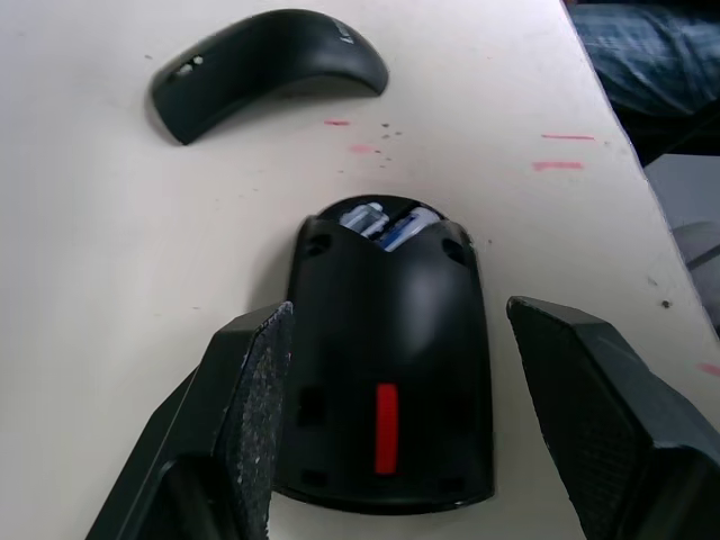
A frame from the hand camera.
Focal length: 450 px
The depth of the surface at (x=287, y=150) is 7in.
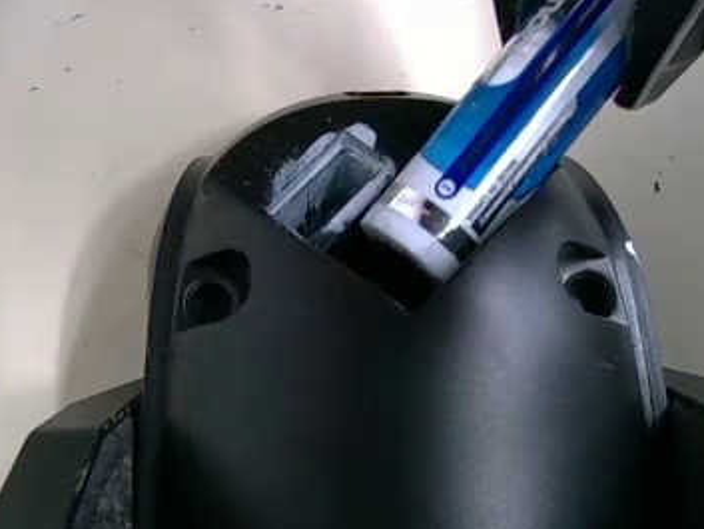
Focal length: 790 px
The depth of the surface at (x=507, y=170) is 3in.
